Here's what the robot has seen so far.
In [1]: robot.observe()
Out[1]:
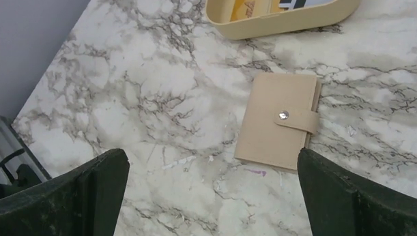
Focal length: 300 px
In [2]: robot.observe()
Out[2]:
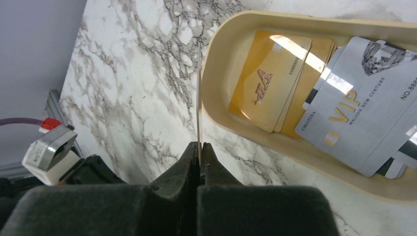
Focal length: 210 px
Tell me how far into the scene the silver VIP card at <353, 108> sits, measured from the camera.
6.2 inches.
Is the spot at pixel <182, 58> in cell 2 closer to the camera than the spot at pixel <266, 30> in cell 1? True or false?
True.
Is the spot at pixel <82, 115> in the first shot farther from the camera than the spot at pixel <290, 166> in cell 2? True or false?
True.
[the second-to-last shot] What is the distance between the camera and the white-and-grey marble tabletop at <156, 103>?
17.3 inches.
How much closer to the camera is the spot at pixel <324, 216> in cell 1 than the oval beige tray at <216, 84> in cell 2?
4.3 inches.
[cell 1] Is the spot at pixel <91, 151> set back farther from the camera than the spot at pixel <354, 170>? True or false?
True.
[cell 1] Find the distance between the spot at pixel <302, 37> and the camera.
13.9 inches.
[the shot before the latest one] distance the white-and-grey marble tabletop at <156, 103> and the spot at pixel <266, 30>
7.4 inches.
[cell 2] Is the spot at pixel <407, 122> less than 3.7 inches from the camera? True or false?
False.
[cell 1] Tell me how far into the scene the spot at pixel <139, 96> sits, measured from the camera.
18.3 inches.
